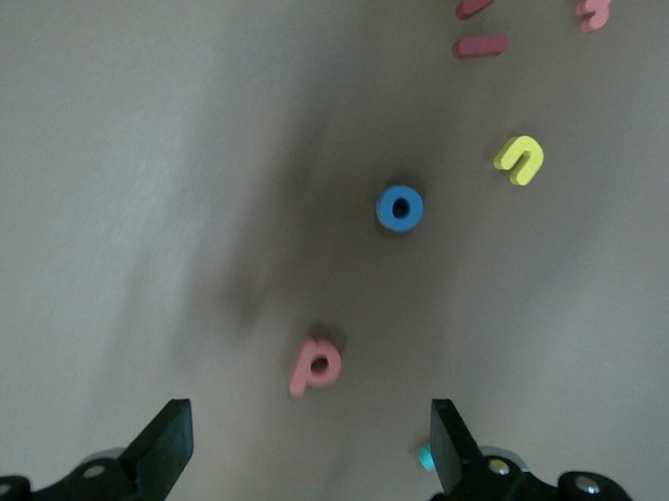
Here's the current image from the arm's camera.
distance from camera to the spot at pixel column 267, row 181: 210 millimetres
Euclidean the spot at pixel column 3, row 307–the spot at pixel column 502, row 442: 304 millimetres
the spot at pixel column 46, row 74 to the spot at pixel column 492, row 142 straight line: 227 millimetres
